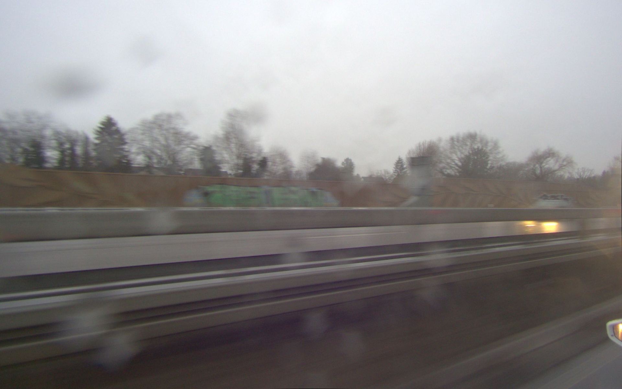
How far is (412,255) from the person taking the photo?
158 inches

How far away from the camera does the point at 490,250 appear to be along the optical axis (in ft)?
13.5

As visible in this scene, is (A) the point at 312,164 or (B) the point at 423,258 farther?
(A) the point at 312,164

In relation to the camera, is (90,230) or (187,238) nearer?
(90,230)

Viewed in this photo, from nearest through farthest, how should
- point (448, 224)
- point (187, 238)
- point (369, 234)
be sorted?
1. point (187, 238)
2. point (369, 234)
3. point (448, 224)

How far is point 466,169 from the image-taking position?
65.2m

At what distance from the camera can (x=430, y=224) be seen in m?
3.80

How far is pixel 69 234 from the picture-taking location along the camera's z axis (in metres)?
2.03

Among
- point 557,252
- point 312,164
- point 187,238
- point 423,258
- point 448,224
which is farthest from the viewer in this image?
point 312,164

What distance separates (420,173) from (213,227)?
26.8 meters

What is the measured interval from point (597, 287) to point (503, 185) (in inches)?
1690

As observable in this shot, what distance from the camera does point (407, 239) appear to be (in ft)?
13.3

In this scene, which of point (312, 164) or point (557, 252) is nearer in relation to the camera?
point (557, 252)

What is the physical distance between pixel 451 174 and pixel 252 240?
230 feet

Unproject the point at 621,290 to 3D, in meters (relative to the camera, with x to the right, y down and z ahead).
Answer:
(5.05, 1.47, 5.22)

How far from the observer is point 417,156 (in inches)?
1078

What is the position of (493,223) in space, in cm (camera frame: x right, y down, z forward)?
(251, 35, 444)

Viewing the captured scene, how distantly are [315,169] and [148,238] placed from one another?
70703 mm

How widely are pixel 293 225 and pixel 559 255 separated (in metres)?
4.61

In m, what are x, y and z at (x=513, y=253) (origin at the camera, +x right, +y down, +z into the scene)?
(2.74, 0.74, 4.37)

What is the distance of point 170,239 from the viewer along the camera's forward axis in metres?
2.31

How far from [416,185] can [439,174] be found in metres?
35.2

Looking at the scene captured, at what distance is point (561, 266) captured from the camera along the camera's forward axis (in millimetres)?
6460
